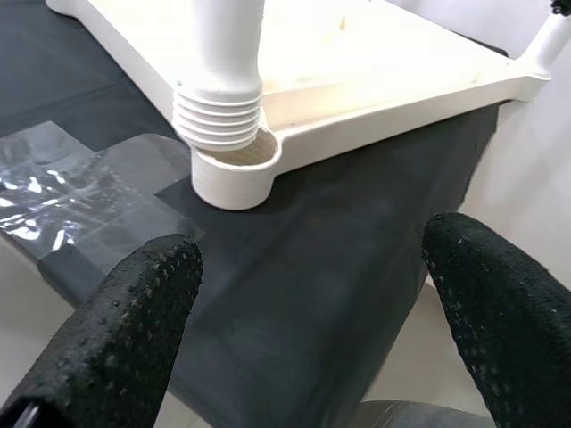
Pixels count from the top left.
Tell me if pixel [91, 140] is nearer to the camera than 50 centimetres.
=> yes
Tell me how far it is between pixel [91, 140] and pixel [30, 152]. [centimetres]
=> 3.5 centimetres
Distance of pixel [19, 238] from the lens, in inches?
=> 7.2 inches
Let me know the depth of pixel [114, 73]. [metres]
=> 0.306 metres
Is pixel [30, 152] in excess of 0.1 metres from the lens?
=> yes
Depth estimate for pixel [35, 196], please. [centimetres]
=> 19.9 centimetres
